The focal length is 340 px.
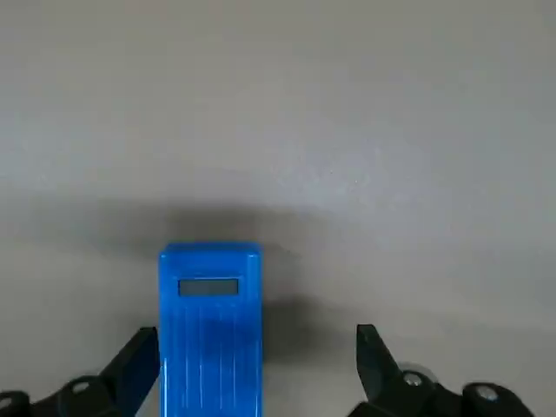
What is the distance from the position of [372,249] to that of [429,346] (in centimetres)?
6.8

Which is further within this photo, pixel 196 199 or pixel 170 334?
pixel 196 199

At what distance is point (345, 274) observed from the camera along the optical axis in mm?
201

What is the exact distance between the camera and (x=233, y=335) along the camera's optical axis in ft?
0.559

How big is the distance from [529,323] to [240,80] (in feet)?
0.748

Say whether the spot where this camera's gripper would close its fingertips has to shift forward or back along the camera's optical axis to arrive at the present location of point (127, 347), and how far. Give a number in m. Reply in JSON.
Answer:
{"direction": "back", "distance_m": 0.034}

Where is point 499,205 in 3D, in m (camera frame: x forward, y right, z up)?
(0.201, 0.133, 0.003)

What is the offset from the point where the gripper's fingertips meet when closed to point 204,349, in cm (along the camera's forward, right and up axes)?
(1.3, -2.9, -1.6)

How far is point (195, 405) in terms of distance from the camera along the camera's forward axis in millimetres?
168

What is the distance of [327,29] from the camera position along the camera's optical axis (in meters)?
0.200

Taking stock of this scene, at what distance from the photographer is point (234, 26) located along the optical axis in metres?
0.199

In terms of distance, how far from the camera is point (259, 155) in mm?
200

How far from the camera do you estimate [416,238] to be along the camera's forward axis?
0.201 m

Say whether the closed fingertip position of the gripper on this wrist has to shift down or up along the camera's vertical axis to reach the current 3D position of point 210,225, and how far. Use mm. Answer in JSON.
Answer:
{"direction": "up", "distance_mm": 45}

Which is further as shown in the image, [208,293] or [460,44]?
[460,44]

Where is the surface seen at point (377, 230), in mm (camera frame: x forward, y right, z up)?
(201, 59, -12)

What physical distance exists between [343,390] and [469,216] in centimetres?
13.0

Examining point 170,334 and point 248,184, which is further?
point 248,184

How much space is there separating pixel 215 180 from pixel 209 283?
0.063 meters

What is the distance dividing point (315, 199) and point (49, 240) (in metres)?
0.162

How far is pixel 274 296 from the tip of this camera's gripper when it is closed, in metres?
0.046

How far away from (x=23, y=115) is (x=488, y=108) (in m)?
0.279

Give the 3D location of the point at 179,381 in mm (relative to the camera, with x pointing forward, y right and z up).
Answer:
(168, -50, -86)

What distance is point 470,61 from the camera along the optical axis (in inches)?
7.89

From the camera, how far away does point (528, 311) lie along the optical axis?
20.2 cm
